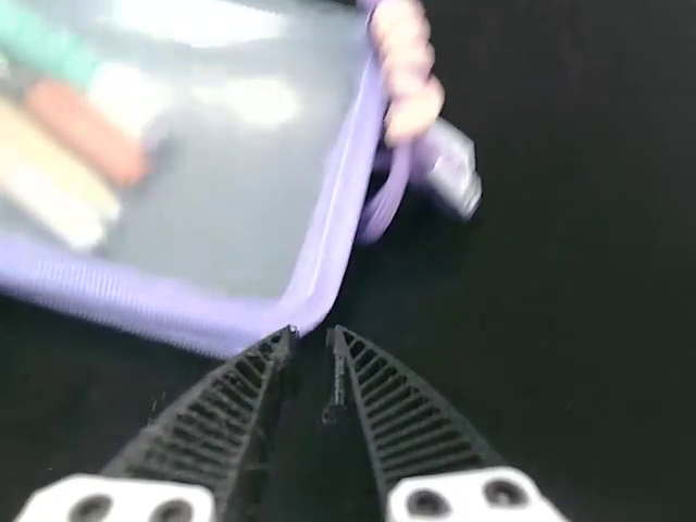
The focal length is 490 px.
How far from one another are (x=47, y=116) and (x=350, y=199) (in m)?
0.110

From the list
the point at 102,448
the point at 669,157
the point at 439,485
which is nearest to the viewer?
the point at 439,485

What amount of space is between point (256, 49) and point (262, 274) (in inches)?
3.80

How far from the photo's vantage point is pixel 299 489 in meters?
0.152

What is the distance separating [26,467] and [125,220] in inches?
3.12

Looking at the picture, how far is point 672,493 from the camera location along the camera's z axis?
0.179 meters

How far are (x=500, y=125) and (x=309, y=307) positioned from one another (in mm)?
127

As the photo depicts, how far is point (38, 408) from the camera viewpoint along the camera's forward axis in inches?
5.77

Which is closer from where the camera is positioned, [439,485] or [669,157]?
[439,485]

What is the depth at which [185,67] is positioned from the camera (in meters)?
0.193

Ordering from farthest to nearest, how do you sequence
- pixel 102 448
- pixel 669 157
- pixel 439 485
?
pixel 669 157 > pixel 102 448 > pixel 439 485

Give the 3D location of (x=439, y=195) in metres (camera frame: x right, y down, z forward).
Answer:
(0.037, -0.023, 0.187)

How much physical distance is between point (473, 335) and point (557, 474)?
0.054 metres

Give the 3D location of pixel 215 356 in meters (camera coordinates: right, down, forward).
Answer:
(-0.041, 0.033, 0.160)

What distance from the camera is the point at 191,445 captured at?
0.291 feet

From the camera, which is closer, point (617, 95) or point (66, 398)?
point (66, 398)

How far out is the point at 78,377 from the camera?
15.2 centimetres

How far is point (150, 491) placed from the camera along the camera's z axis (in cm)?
7.6

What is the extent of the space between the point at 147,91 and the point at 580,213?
181 mm

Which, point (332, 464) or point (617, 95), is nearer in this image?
point (332, 464)

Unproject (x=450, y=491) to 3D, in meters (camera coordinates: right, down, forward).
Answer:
(0.017, 0.037, 0.078)

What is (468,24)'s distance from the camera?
0.769 feet

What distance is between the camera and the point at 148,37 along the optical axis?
0.635ft
